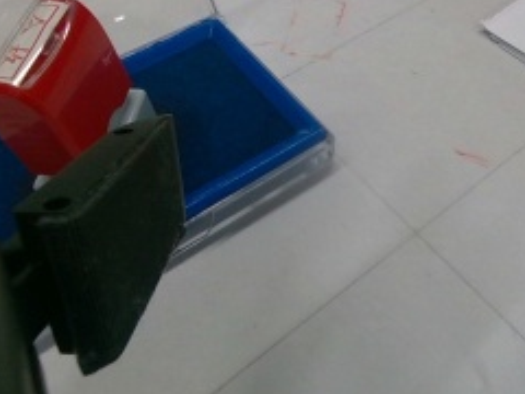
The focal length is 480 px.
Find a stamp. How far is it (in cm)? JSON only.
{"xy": [51, 79], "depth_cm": 12.3}
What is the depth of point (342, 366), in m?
0.14
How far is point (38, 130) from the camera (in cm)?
12.6
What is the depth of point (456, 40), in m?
0.22
